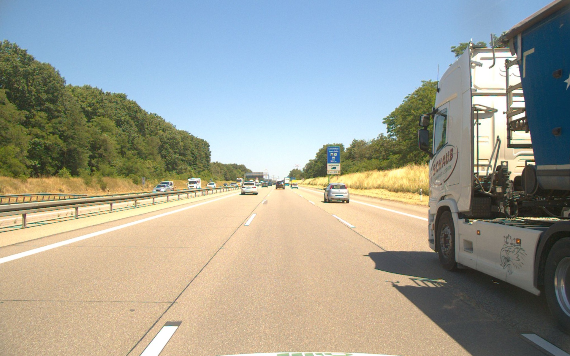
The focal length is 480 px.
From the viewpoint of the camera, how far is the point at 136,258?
30.8 feet

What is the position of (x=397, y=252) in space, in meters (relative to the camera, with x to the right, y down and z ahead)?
(2.41, 1.64, 10.68)

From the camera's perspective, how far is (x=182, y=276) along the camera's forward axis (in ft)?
25.6

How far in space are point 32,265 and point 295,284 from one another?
4.90 meters

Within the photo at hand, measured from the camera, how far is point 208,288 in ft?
22.5

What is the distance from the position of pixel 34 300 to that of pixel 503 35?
23.4 ft

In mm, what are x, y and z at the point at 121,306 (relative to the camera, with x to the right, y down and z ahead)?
(-2051, 1526, 5851)

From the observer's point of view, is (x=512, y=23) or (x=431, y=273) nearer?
(x=512, y=23)

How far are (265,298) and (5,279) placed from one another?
411 centimetres

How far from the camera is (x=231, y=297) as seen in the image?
6432 mm

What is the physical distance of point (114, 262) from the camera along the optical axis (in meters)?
8.98

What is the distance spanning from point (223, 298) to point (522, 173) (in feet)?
14.8

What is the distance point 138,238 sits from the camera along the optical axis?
12644 millimetres

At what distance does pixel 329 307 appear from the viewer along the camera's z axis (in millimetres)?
5749

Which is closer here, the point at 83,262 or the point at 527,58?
the point at 527,58

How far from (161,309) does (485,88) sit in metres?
5.52

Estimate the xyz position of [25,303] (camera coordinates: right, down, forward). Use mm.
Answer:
(-3277, 1517, 5933)

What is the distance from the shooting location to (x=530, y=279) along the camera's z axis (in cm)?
577

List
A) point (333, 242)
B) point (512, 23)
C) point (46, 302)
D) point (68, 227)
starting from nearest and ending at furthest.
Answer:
point (46, 302), point (512, 23), point (333, 242), point (68, 227)

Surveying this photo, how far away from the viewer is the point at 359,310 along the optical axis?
19.1ft

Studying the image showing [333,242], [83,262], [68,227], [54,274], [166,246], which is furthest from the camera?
[68,227]

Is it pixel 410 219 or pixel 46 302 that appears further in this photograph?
pixel 410 219

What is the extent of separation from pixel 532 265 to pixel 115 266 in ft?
21.9
